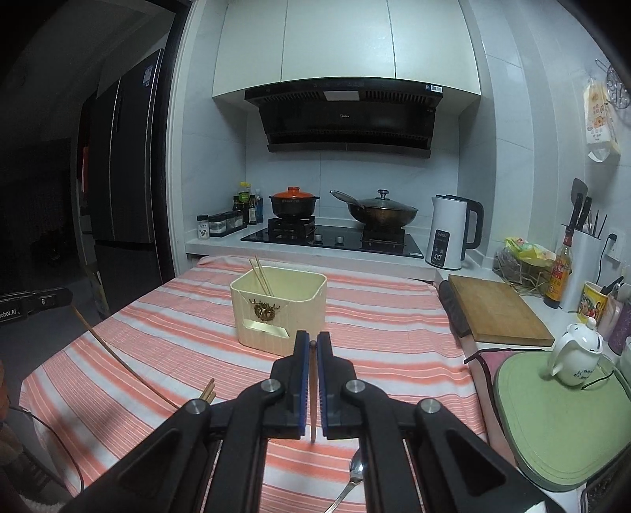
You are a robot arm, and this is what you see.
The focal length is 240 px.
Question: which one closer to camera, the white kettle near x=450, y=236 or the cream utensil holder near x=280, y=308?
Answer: the cream utensil holder

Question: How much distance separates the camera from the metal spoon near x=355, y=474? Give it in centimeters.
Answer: 21.6 cm

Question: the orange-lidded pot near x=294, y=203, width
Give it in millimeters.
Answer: 208 mm

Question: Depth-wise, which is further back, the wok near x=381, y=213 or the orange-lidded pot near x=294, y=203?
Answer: the orange-lidded pot

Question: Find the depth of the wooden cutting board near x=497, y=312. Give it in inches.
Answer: 16.6 in

